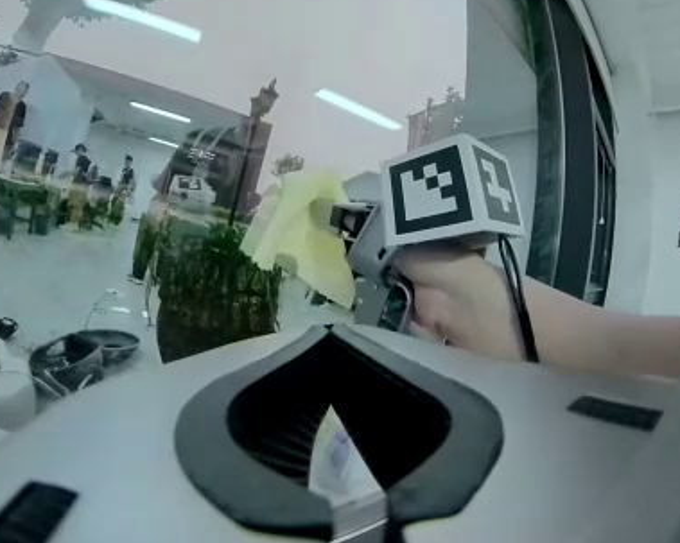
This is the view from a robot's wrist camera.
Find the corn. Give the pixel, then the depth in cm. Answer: no corn visible
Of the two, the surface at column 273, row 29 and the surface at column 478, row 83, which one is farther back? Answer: the surface at column 478, row 83
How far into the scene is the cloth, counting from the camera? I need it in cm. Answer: about 28 centimetres
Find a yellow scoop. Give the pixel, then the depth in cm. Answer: no yellow scoop visible
